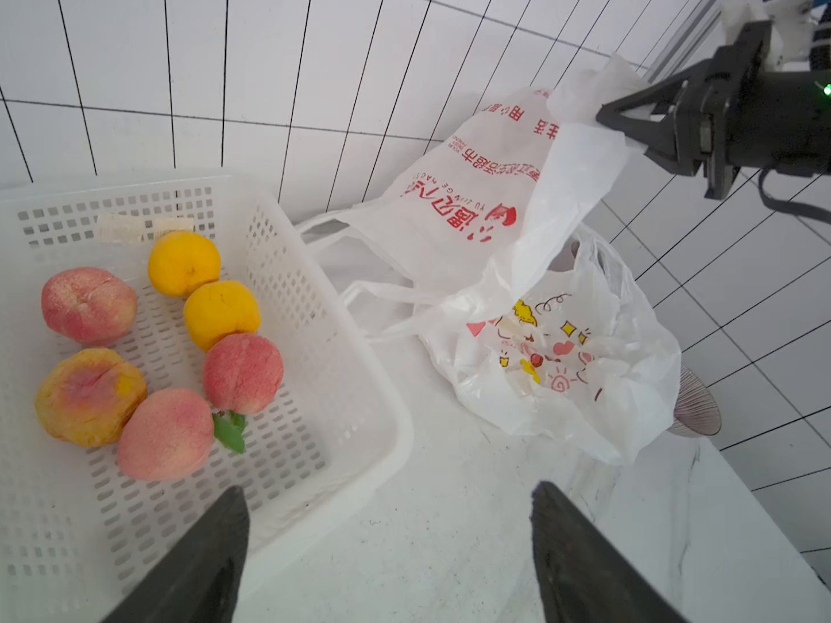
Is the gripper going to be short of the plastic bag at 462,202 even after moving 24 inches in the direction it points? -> Nope.
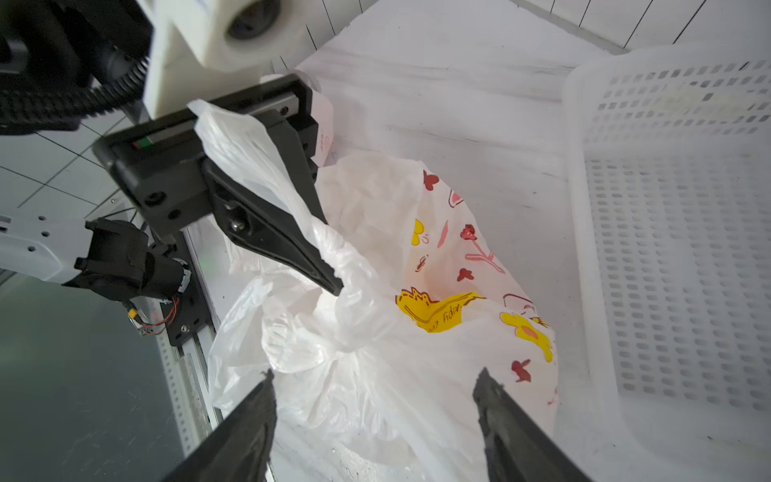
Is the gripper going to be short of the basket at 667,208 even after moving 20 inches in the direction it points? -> Nope.
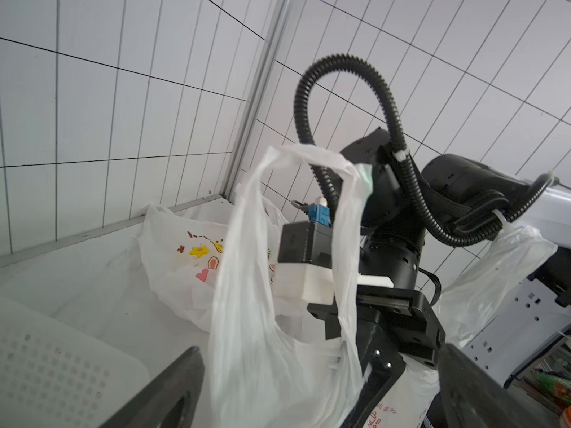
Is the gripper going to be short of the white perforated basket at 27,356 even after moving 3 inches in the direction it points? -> Yep.
